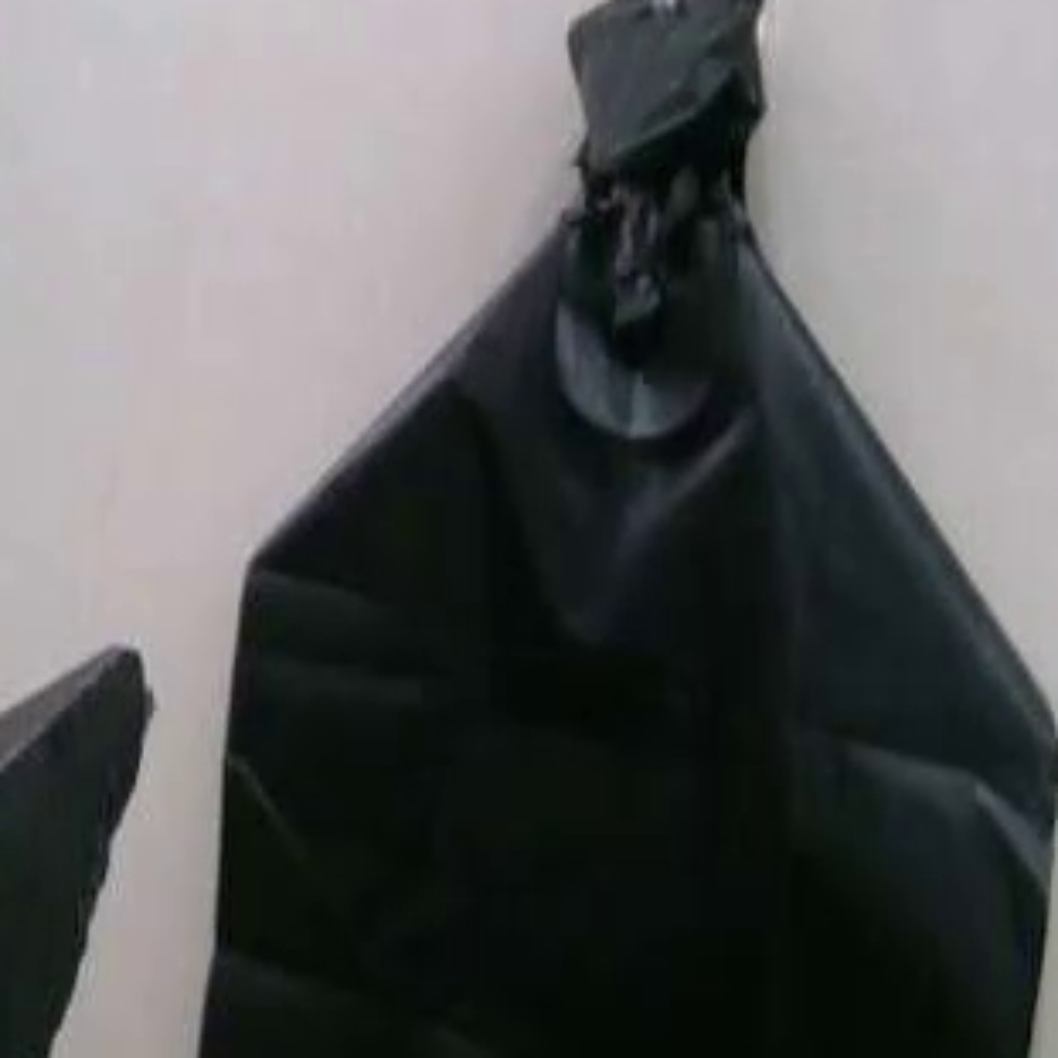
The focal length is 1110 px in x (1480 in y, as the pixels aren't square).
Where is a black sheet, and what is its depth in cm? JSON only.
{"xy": [627, 930], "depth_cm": 39.4}
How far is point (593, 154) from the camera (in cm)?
36.1
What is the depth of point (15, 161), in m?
0.52
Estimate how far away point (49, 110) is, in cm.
50.5
